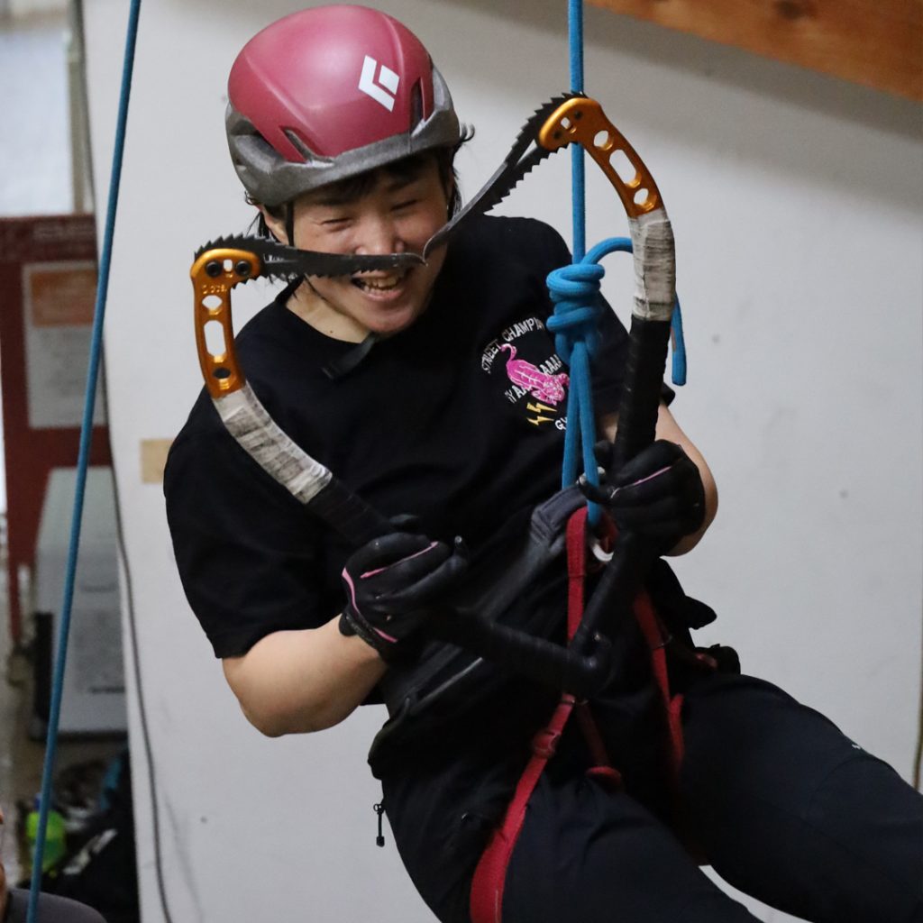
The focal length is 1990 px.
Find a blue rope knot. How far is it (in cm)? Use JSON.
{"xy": [575, 307], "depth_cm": 179.5}
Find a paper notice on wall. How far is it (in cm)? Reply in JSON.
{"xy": [59, 342], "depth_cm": 381.4}
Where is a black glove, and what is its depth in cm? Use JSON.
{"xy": [397, 588], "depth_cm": 166.3}
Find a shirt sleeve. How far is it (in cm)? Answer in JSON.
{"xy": [239, 542], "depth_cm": 184.8}
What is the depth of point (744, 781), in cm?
187.4
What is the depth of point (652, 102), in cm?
277.0
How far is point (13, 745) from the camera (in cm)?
410.4
